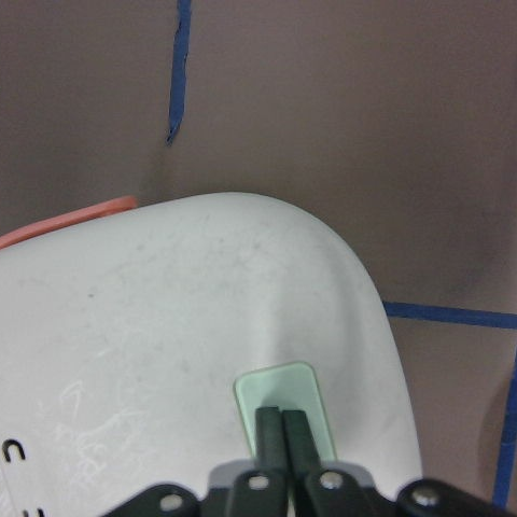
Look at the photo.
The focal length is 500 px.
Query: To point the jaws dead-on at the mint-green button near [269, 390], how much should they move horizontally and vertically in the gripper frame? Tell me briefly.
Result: 0.2 inches left and 0.7 inches up, then it's aligned.
